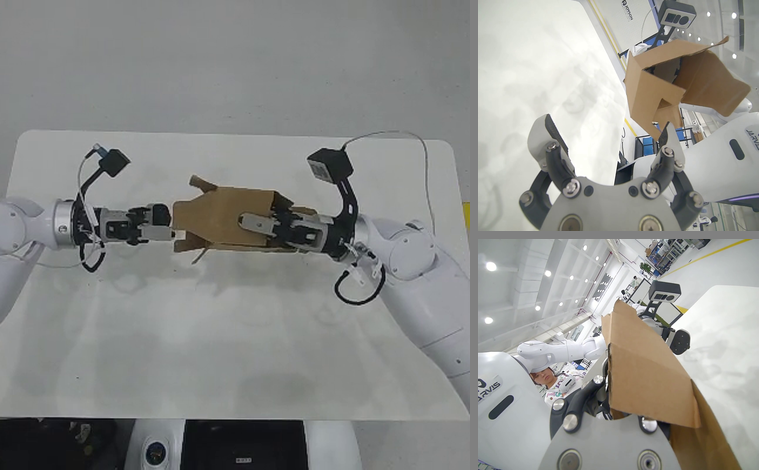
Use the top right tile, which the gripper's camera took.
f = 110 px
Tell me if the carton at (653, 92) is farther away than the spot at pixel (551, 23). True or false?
False.
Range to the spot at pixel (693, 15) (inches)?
Somewhere near 7.0 in.
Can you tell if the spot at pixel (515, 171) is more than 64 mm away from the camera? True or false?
True.
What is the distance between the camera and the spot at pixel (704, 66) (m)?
About 0.117 m from the camera.
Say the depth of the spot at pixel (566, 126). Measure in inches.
Roughly 10.4 in.
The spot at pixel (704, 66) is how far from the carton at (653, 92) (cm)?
Roughly 6.6 cm in a straight line.
